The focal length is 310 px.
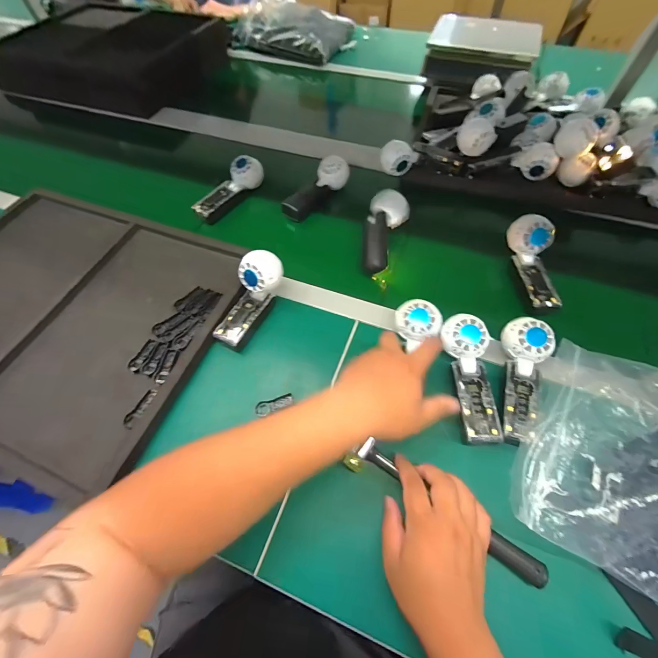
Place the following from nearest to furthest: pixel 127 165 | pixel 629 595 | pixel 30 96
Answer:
pixel 629 595
pixel 30 96
pixel 127 165

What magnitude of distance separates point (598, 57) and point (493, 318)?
0.980 metres

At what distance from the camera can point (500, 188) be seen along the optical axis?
2.119ft

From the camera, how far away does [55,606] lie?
200mm

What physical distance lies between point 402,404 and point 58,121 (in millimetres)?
1604

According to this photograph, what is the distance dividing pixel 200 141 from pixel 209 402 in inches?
41.90

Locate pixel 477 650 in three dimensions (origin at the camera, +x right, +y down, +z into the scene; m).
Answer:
(0.129, 0.276, 0.272)

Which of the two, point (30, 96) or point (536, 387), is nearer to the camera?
point (536, 387)

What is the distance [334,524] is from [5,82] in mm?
1532

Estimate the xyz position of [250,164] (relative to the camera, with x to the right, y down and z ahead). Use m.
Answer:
(-0.163, -0.344, 0.643)

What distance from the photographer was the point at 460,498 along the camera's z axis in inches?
13.30

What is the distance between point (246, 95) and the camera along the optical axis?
1426 mm

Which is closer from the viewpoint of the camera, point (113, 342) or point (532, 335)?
point (532, 335)

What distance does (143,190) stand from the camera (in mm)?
1614

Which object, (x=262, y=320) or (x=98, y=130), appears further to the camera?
(x=98, y=130)

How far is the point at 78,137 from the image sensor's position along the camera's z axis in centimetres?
126.2

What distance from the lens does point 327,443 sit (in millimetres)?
304

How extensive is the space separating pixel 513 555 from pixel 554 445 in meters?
0.133

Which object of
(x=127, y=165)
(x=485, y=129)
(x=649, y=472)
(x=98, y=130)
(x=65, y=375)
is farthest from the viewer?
(x=127, y=165)

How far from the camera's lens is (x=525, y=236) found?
49.5cm

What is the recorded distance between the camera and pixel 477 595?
0.979 feet

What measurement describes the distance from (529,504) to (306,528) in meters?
0.245

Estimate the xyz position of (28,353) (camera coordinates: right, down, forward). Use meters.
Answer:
(-0.466, 0.037, 0.494)
